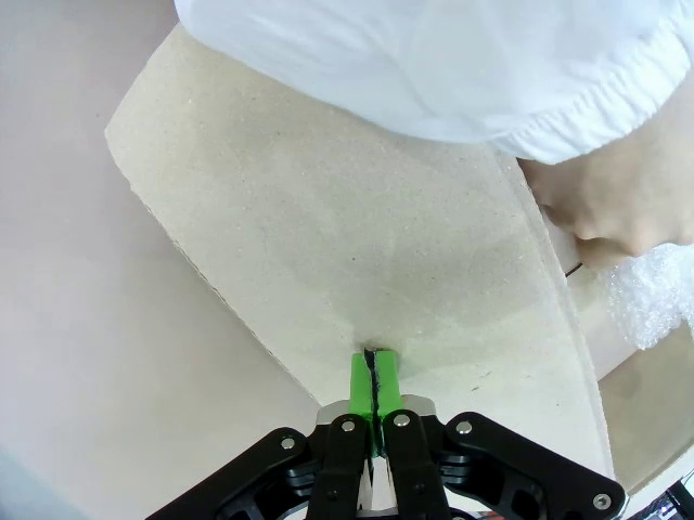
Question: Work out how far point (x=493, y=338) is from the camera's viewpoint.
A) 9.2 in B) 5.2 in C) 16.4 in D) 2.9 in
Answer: B

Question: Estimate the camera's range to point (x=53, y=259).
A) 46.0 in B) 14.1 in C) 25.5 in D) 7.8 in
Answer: D

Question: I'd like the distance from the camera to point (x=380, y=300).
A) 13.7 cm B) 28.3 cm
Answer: A

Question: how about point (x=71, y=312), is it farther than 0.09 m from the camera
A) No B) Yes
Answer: B

